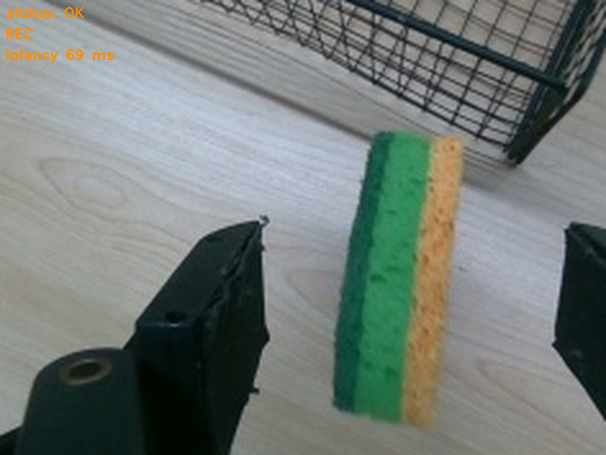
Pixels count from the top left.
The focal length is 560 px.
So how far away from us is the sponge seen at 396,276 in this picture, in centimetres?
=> 14.2 cm
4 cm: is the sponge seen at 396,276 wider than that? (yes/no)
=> no
